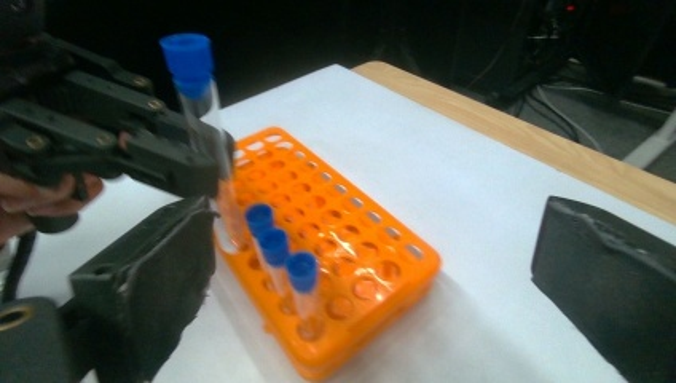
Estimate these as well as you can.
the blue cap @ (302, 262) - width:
1.4 centimetres.
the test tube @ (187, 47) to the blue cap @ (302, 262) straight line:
10.7 centimetres.
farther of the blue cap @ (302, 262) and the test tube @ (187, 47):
The blue cap.
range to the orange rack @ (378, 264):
25.1 centimetres.
